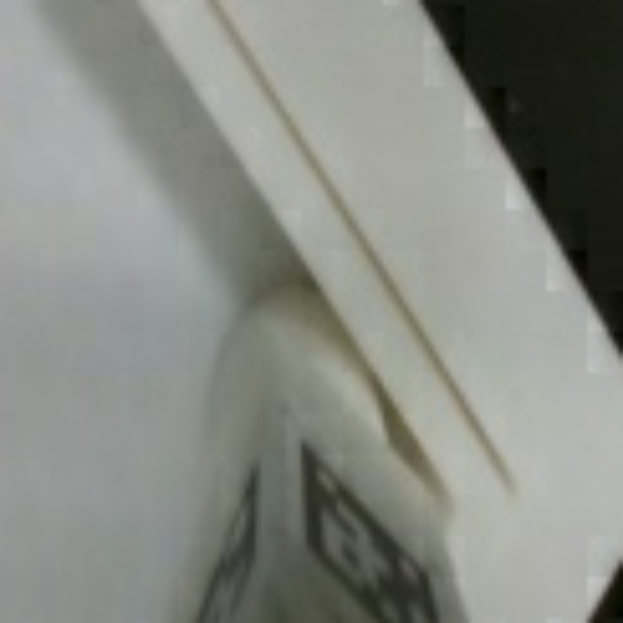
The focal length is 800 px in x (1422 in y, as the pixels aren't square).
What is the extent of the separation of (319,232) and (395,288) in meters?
0.013

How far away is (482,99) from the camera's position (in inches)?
5.95

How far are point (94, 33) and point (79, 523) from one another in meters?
0.052

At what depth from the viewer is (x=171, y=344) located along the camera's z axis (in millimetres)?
152

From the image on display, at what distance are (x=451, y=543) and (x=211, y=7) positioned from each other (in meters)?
0.061

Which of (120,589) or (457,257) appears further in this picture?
(120,589)

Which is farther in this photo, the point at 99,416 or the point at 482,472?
the point at 99,416

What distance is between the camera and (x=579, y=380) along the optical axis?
0.426 ft

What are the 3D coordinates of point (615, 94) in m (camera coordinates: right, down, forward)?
(0.058, -0.023, 0.153)

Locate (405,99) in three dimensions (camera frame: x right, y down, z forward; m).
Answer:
(0.014, -0.018, 0.120)

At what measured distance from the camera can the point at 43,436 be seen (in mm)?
153

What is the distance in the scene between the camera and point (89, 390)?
0.152 metres

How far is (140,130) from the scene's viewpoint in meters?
0.146

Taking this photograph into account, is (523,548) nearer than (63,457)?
Yes

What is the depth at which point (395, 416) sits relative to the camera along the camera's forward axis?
5.35 inches

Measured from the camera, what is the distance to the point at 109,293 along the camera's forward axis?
150 millimetres

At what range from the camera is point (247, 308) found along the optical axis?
0.495 ft

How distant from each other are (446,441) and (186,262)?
0.172 feet

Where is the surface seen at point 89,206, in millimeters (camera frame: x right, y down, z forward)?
(-40, -10, 147)

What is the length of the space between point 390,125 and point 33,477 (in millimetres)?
79

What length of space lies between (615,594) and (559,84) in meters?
0.063
